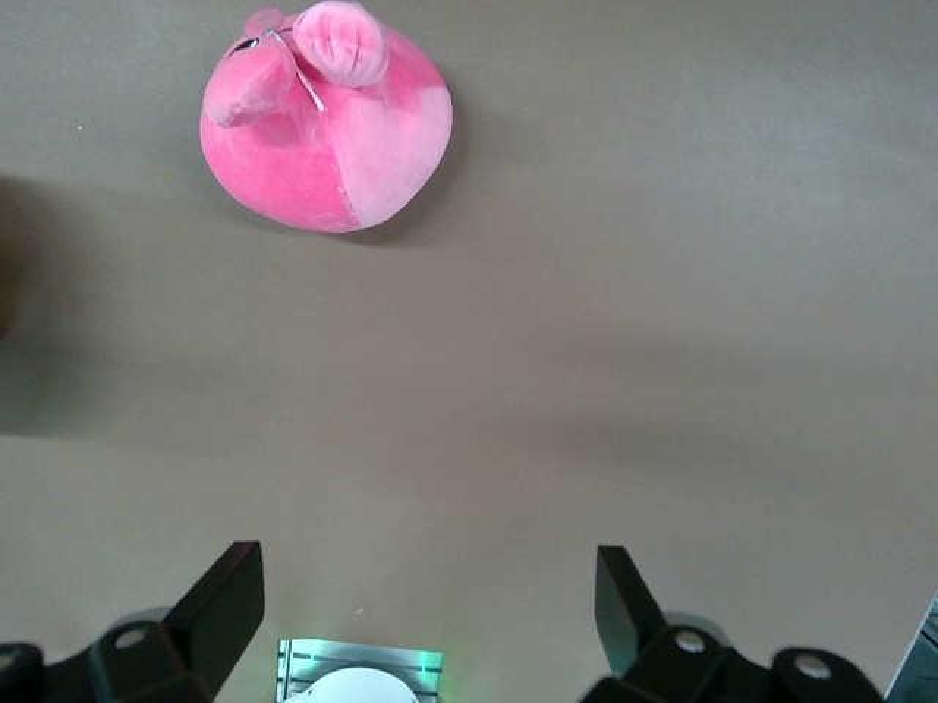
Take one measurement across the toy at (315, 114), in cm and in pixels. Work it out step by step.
Actual size ≈ 16.8 cm
Edges: (225, 53), (421, 186)
Apparent size = sqrt((421 - 225)^2 + (186 - 53)^2) = 237 px
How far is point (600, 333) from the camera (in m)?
0.57
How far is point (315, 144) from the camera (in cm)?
37.2
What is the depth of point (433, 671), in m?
0.69
